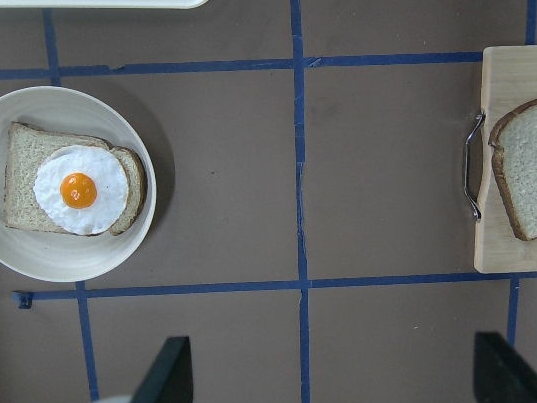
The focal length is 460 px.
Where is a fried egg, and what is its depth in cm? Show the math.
Location: (80, 189)
Edges: (50, 155), (115, 220)
Size in the image = sqrt((115 - 50)**2 + (220 - 155)**2) = 92 px
Real size ~ 9.0 cm
Depth = focal length * real size / size in the image = 460 * 9.0 / 92 = 45.0 cm
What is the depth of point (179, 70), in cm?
46.9
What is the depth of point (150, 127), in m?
0.48
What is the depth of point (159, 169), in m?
0.49
